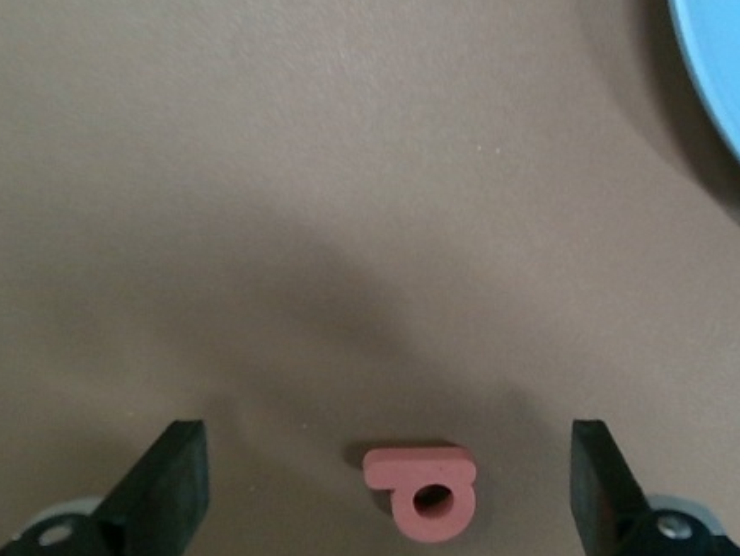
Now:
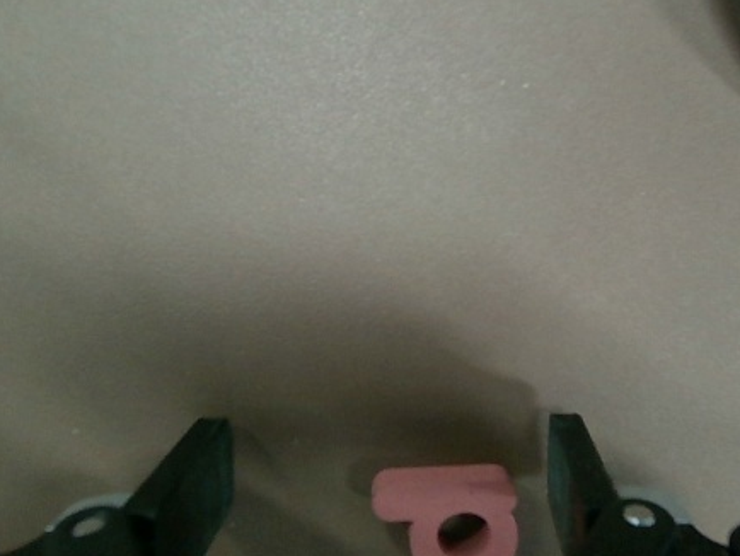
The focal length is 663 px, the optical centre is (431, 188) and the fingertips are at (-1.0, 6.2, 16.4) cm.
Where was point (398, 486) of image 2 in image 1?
[383, 462]
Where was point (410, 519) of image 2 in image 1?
[392, 488]
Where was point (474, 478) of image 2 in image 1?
[443, 457]
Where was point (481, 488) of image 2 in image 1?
[448, 465]
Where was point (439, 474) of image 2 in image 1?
[416, 453]
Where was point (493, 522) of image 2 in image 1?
[457, 492]
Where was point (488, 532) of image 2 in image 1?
[452, 500]
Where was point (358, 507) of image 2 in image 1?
[350, 476]
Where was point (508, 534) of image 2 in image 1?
[468, 502]
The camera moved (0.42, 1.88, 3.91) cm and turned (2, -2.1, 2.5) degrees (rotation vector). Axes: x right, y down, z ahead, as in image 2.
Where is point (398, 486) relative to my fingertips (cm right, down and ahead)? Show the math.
In image 1: (383, 462)
Lens distortion: small
Corrected for the turn = (383, 462) rotated by (-2, 2.1, -2.5) degrees = (419, 490)
Shift in x = 419 - 398 = 21 px
Pixels from centre = 419 - 431 = -12 px
Depth = (focal length * move right - pixels from centre * move ahead) / shift = (663 * 0.42 - (-12) * 3.91) / 21 = (278.46 - (-46.92)) / 21 = 325.38 / 21 = 15.5 cm
Right of the camera = (x - centre x) * depth / focal length = (398 - 431) * 15.5 / 663 = -0.8 cm
Down from the camera = (y - centre y) * depth / focal length = (486 - 188) * 15.5 / 663 = 7.0 cm
Offset = (right, down, depth) - fingertips = (-0.8, 7.0, 15.5) - (-1.0, 6.2, 16.4) = (0.2, 0.8, -0.9) cm
Between the fingers? yes
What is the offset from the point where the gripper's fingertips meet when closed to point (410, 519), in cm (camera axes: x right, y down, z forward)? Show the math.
In image 1: (392, 488)
Lens distortion: small
Corrected for the turn = (392, 488) rotated by (-2, 2.1, -2.5) degrees = (430, 517)
Shift in x = 430 - 410 = 20 px
Pixels from centre = 430 - 431 = -1 px
Depth = (focal length * move right - pixels from centre * move ahead) / shift = (663 * 0.42 - (-1) * 3.91) / 20 = (278.46 - (-3.91)) / 20 = 282.37 / 20 = 14.1 cm
Right of the camera = (x - centre x) * depth / focal length = (410 - 431) * 14.1 / 663 = -0.4 cm
Down from the camera = (y - centre y) * depth / focal length = (519 - 188) * 14.1 / 663 = 7.0 cm
Offset = (right, down, depth) - fingertips = (-0.4, 7.0, 14.1) - (-1.0, 6.2, 16.4) = (0.6, 0.8, -2.3) cm
Between the fingers? yes
